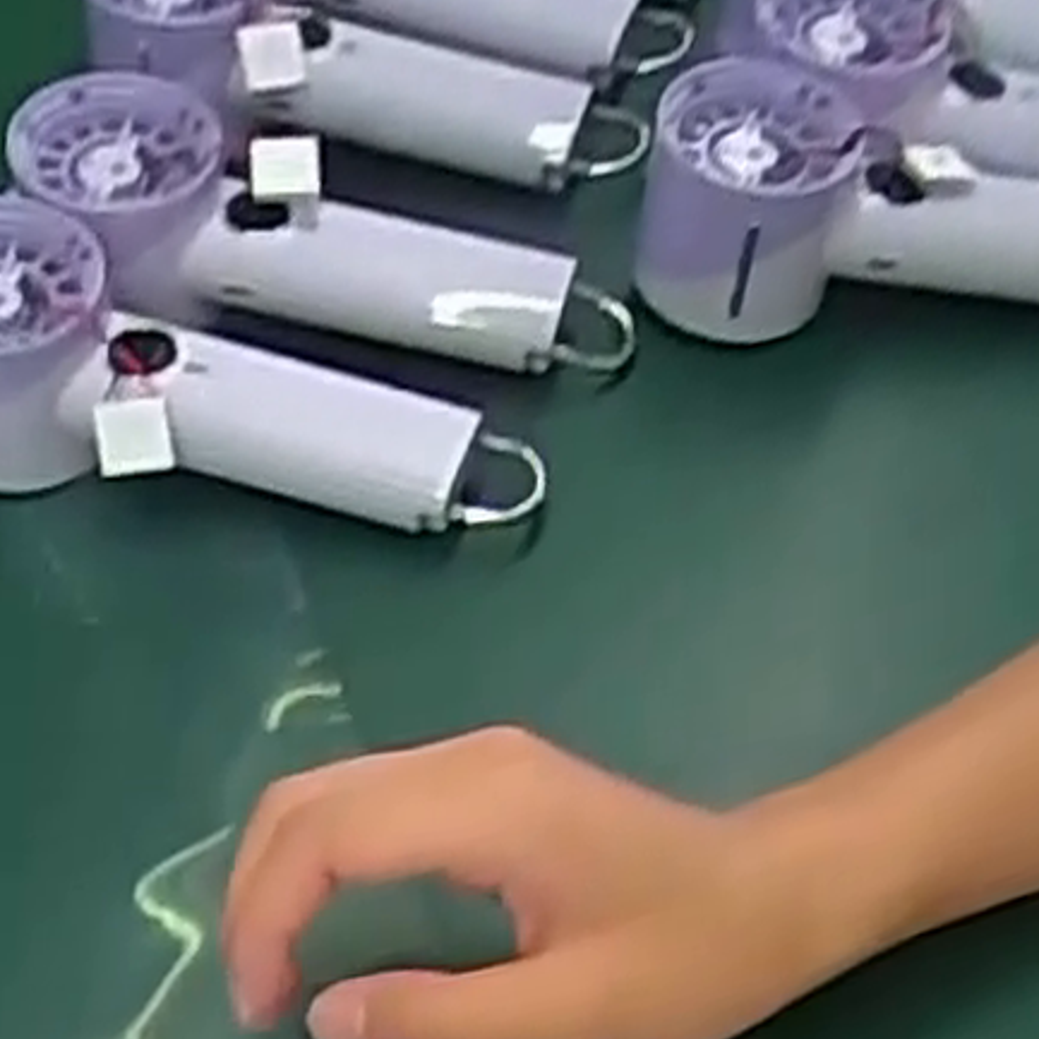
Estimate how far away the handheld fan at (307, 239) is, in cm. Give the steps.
Edges: (10, 116), (620, 374)
Real size ≈ 20.7 cm
Size in pixels = √((620 - 10)² + (374 - 116)²) = 662 px
Focal length ≈ 1800 px
Depth = focal length · real size / size in pixels = 1800 · 20.7 / 662 = 56.3 cm
